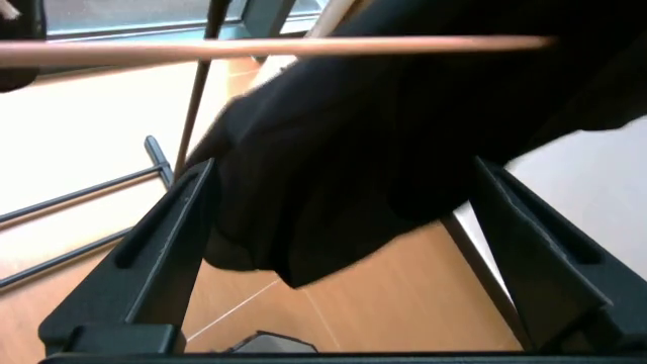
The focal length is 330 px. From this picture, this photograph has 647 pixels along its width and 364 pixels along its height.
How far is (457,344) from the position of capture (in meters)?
1.315

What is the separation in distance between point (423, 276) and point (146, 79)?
1.334m

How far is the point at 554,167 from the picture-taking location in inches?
45.49

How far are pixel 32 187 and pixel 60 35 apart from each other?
1.691ft

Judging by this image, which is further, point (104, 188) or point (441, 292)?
point (441, 292)

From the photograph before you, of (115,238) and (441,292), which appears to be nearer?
(115,238)

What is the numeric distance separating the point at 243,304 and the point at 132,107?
763mm

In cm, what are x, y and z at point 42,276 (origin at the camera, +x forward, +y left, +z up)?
(83.5, 71.2, -24.6)

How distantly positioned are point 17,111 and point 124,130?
27.8 centimetres

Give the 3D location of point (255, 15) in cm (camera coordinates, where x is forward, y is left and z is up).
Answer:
(135.2, 26.8, 68.5)

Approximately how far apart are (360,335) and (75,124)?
116.9 cm

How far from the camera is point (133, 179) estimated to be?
102.6cm

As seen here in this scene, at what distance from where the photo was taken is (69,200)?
927 mm

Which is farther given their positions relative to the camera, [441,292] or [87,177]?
[441,292]

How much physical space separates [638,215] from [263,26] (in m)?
1.486

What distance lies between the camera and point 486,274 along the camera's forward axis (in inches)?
57.87

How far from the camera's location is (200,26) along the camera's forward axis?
1322 mm

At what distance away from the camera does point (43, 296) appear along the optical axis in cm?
82.1

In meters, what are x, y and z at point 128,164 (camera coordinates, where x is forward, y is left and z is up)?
(1.038, 0.607, 0.054)

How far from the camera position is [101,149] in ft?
3.349

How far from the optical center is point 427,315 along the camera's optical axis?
4.296ft
